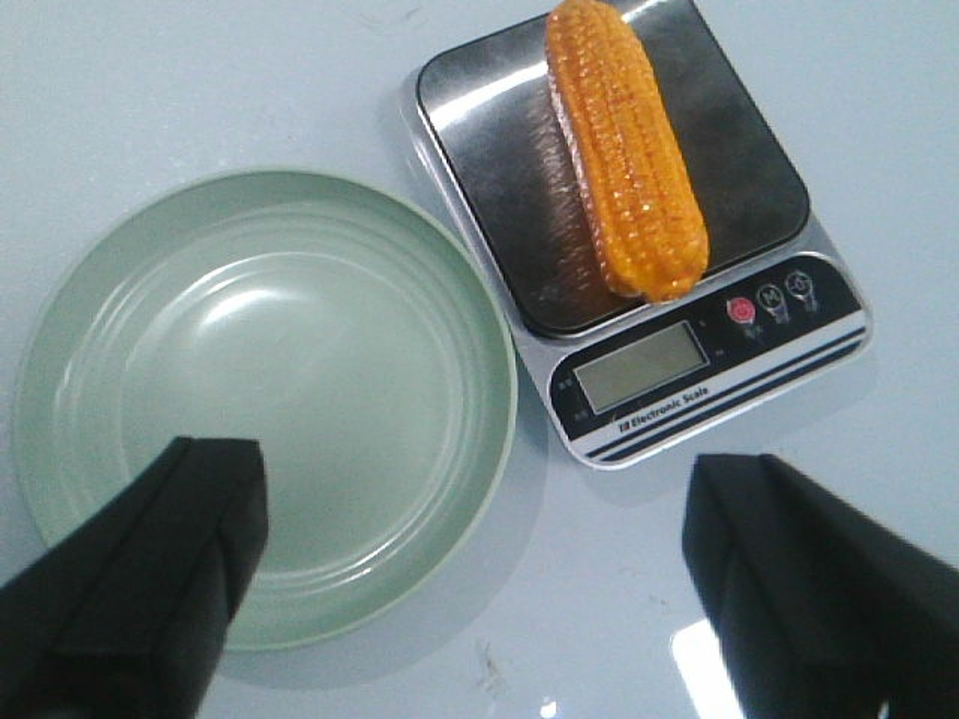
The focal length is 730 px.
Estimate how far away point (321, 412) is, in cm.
30.7
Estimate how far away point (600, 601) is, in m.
0.299
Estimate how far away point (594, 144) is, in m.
0.281
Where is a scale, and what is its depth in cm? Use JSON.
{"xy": [631, 375], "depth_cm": 30.2}
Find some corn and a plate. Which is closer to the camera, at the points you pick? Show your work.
Corn: at (651, 240), depth: about 26.5 cm
Plate: at (291, 310), depth: about 31.9 cm
Compare the depths: 26.5 < 31.9
Closer to the camera: corn
